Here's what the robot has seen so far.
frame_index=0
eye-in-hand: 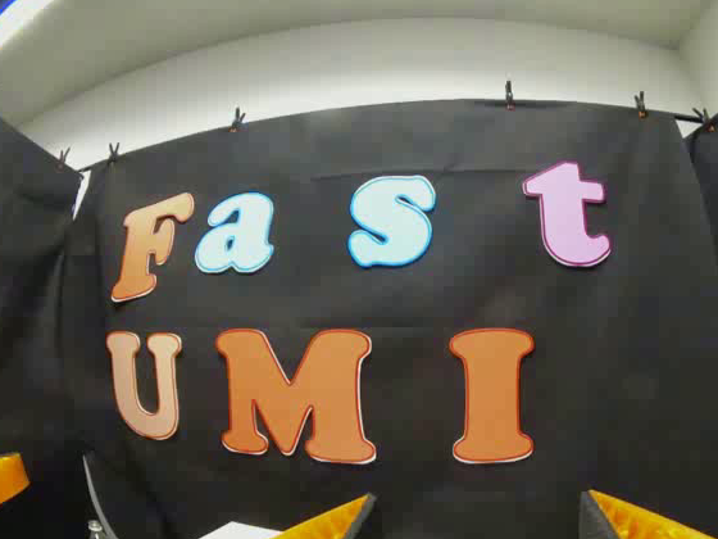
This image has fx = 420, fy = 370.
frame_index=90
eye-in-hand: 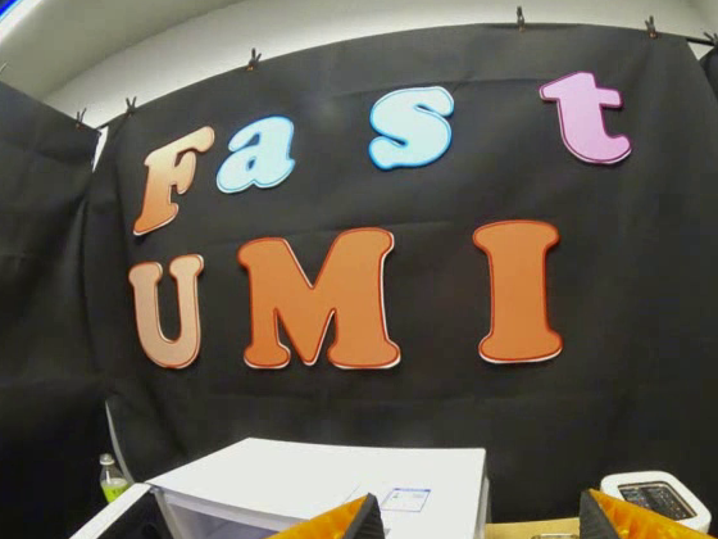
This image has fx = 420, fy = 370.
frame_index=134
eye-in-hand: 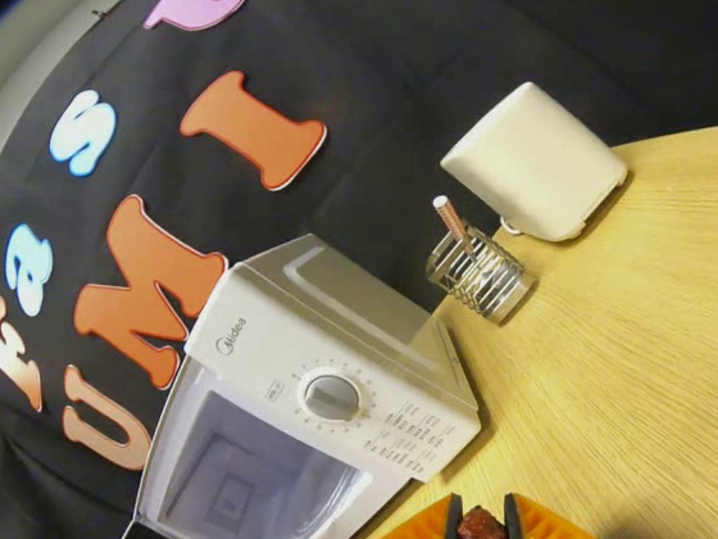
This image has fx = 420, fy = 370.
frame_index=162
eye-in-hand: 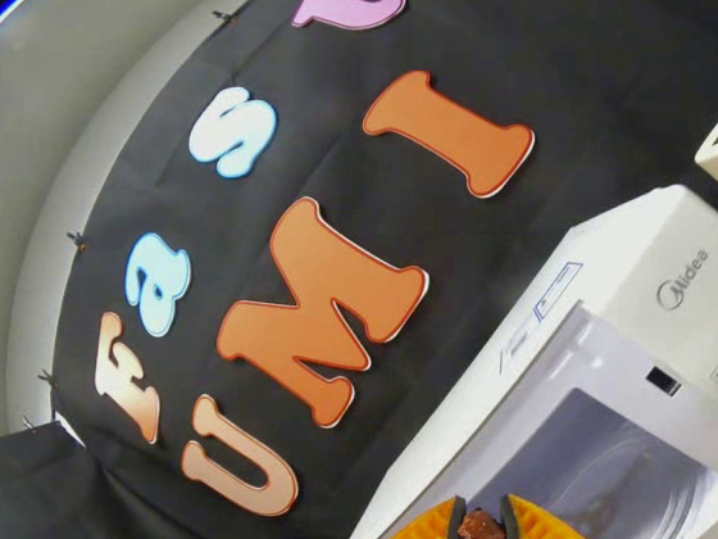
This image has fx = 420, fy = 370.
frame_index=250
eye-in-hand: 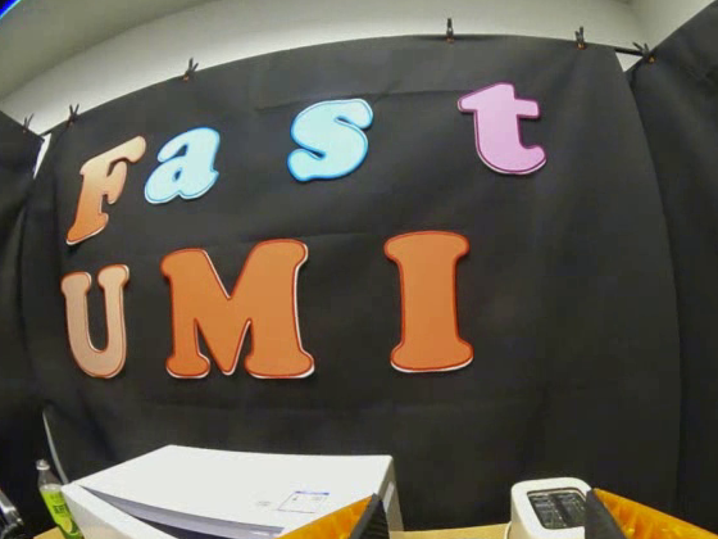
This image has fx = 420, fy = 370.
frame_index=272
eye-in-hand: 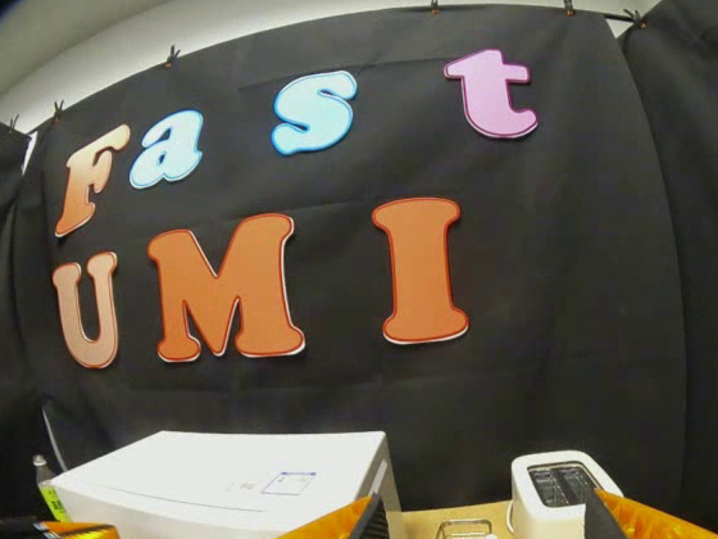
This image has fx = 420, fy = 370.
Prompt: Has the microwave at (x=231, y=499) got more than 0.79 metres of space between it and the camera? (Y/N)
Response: N

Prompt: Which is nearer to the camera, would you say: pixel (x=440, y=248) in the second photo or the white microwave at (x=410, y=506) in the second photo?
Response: the white microwave at (x=410, y=506) in the second photo

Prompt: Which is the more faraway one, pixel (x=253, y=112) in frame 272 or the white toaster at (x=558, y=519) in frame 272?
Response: pixel (x=253, y=112) in frame 272

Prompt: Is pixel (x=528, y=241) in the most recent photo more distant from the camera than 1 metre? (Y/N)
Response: N

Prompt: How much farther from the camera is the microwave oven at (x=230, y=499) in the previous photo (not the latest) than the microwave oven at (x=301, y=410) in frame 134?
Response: 0.098 metres

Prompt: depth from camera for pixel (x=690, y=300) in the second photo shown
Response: around 0.590 metres

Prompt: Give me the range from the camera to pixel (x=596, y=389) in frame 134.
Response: around 0.205 metres

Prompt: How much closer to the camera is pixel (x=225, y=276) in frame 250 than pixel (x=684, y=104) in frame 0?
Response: 0.491 metres

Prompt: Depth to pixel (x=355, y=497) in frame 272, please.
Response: around 0.328 metres

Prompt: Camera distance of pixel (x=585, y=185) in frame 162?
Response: around 0.549 metres

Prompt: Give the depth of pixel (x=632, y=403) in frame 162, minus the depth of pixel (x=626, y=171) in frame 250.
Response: -0.583 metres

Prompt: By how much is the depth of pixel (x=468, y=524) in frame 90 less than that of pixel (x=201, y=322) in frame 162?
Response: 0.491 metres

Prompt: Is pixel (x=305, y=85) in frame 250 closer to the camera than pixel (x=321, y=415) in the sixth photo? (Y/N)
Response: N

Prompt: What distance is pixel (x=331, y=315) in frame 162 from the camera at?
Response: around 0.680 metres

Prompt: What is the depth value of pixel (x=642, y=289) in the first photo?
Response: around 0.686 metres

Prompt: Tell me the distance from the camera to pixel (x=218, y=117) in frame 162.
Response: around 0.796 metres

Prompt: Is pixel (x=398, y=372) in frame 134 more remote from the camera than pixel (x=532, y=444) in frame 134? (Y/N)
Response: Y

